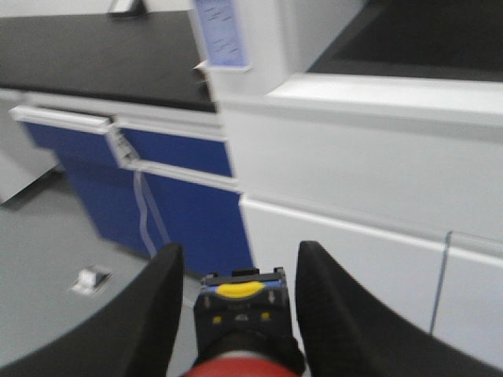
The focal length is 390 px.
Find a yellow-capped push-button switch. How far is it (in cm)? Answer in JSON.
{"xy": [241, 290], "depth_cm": 11.6}
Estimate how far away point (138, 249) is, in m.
1.36
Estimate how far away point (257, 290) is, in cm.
11.5
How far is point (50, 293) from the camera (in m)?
1.49
